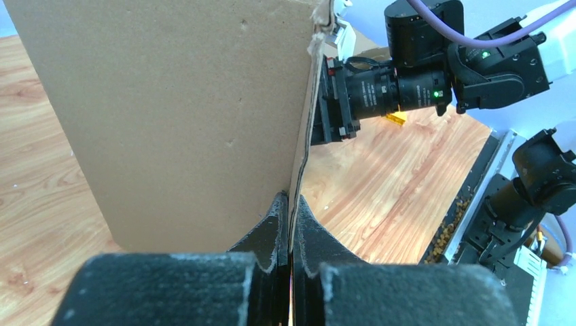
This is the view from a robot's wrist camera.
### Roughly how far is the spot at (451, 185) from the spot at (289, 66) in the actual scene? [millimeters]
The distance is about 485 mm.

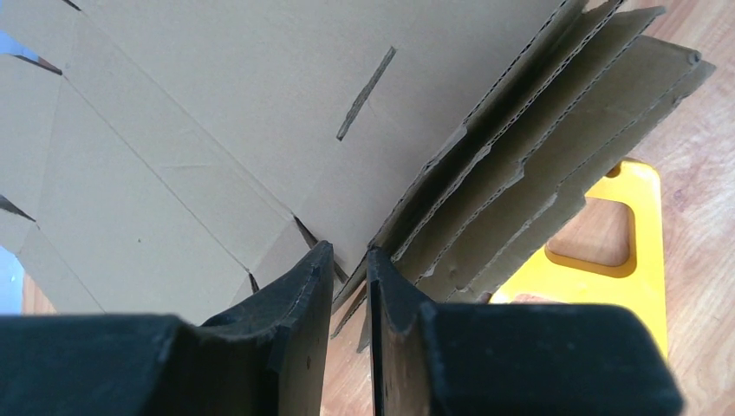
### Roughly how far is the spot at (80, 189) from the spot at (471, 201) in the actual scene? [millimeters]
The distance is about 371 mm.

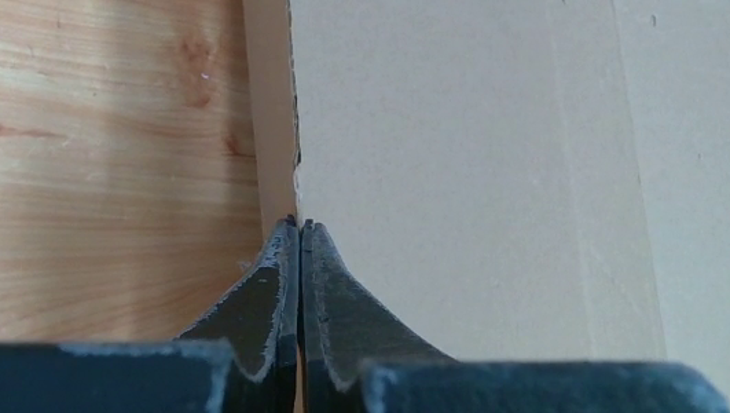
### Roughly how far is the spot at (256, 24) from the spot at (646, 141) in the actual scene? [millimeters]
The distance is about 211 mm.

